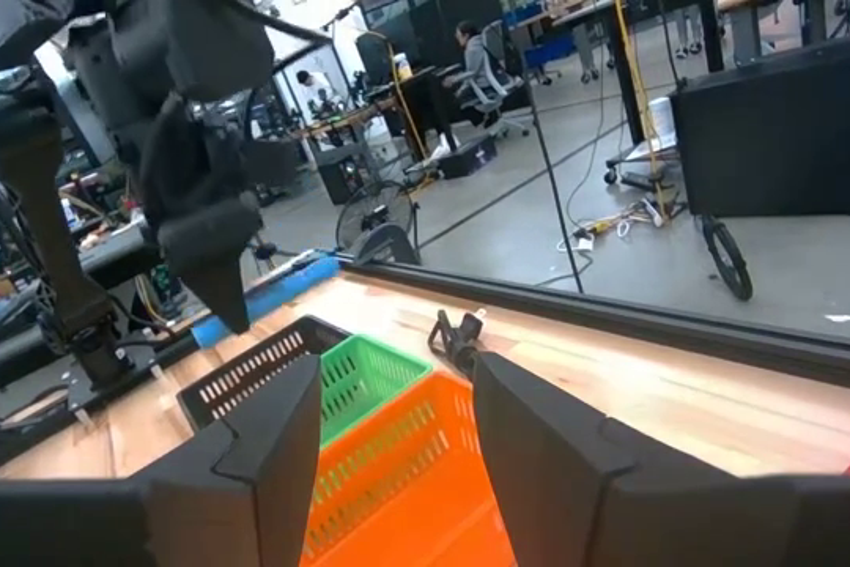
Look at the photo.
| the orange bin at column 405, row 512 depth value | 31.6 centimeters |
| vertical aim offset for the orange bin at column 405, row 512, gripper frame | down 18.6 centimeters |
| sideways move to the orange bin at column 405, row 512 | right 2.2 centimeters |
